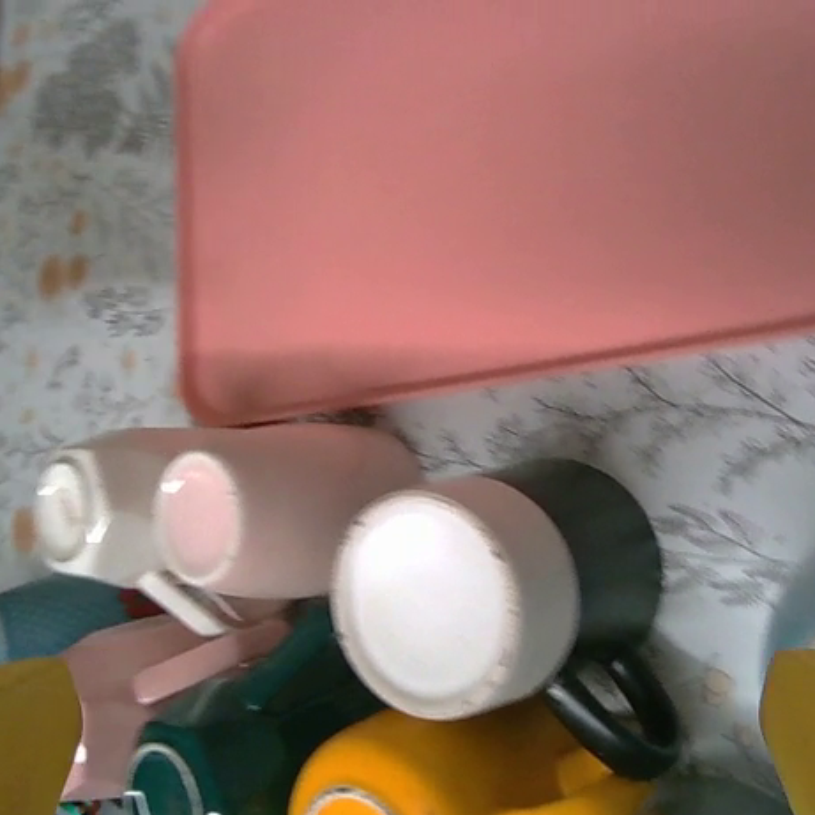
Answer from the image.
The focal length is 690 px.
Operator: In an unmirrored copy of the camera image, which side of the orange mug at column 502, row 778 would the handle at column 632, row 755 appear on: right or left?
Robot: Right
Operator: If the image is rotated 180 degrees, which side of the handle does the orange mug end up on: right or left?
Robot: Right
